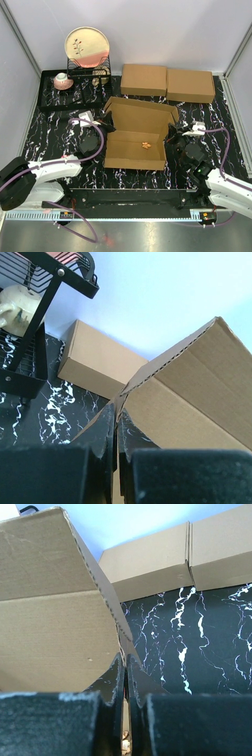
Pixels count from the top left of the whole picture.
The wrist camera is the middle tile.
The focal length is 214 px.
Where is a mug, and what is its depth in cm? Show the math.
Pixel: (14, 305)
Endpoints: (4, 329), (25, 286)
Apparent size = sqrt((25 - 4)**2 + (329 - 286)**2) = 48 px
Real size ~ 10.5 cm
Depth = focal length * real size / apparent size = 214 * 10.5 / 48 = 46.8 cm
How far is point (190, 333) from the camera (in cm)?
66.7
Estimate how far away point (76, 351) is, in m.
0.488
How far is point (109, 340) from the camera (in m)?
0.624
